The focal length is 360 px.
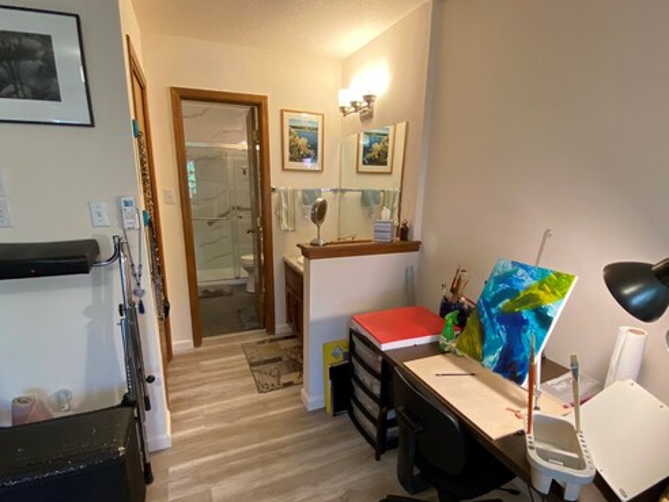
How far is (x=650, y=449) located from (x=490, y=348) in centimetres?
56

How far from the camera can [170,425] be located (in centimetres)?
210

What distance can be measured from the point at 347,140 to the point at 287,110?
549mm

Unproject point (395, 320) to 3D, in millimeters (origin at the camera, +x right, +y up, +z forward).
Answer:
(333, -387, 1962)

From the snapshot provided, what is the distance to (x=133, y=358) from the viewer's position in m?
1.62

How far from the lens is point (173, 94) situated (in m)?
2.74

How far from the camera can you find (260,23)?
8.03 feet

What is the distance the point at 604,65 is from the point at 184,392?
2.83 m

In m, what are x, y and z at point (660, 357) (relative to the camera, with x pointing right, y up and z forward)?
(1.11, -0.37, 1.21)

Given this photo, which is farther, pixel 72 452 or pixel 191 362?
pixel 191 362

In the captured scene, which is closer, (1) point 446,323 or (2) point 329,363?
(1) point 446,323

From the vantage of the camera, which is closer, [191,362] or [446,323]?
[446,323]

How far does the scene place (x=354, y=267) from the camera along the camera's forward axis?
7.32 feet

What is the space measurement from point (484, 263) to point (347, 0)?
166 centimetres

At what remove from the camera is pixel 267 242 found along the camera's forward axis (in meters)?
3.17

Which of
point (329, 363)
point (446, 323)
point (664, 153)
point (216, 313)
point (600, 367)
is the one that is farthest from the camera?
point (216, 313)

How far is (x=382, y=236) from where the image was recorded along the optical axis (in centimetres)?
238

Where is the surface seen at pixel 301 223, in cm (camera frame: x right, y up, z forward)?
(-30, 23, 326)

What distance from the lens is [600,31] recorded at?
4.45ft

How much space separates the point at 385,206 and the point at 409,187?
1.02 ft

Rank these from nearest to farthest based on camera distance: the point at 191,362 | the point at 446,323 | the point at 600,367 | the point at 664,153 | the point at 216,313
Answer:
the point at 664,153 < the point at 600,367 < the point at 446,323 < the point at 191,362 < the point at 216,313

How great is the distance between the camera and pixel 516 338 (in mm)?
1358

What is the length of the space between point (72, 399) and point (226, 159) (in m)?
3.76
